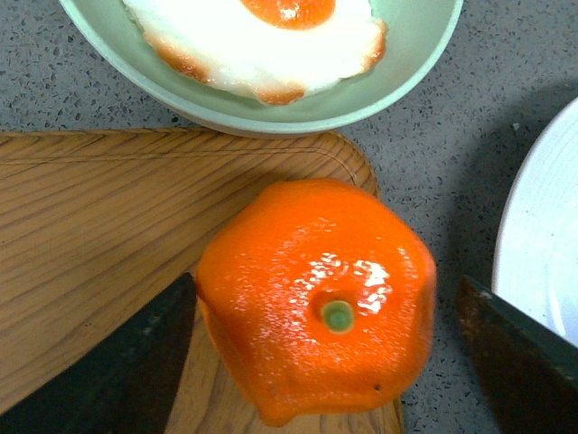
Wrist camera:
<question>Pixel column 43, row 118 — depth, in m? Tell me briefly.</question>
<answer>Somewhere near 0.144 meters.</answer>
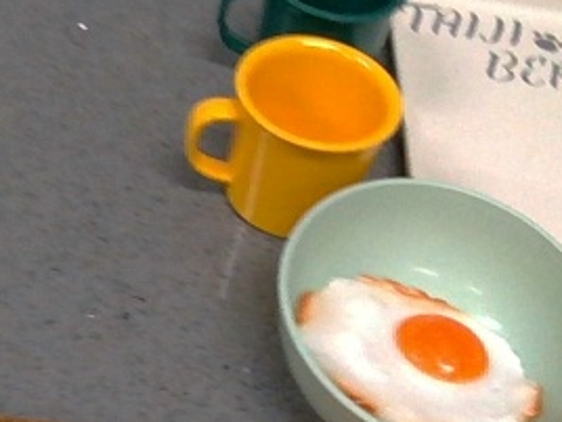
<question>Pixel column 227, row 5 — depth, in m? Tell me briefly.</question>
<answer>Somewhere near 0.475 meters.</answer>
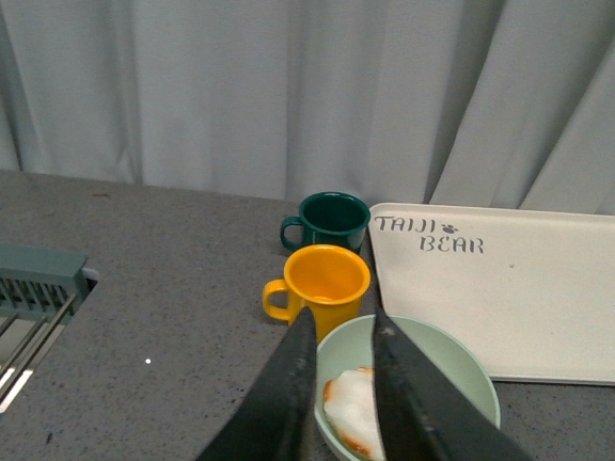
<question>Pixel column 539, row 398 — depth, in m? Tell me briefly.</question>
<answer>Somewhere near 0.370 meters.</answer>
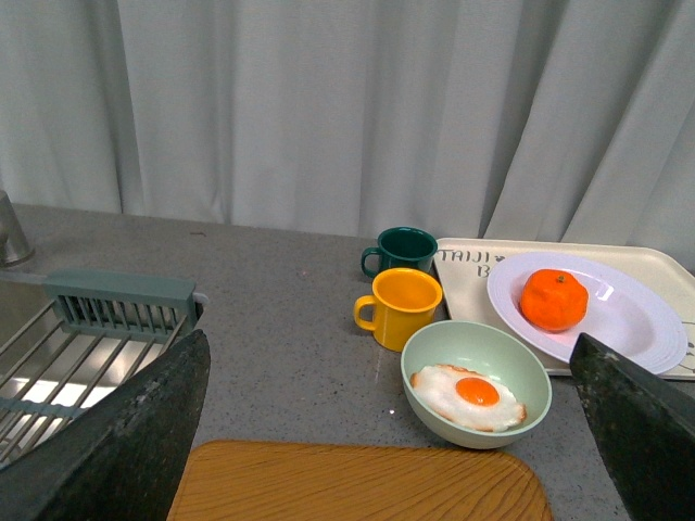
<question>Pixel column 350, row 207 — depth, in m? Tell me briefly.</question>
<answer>Somewhere near 0.676 meters.</answer>
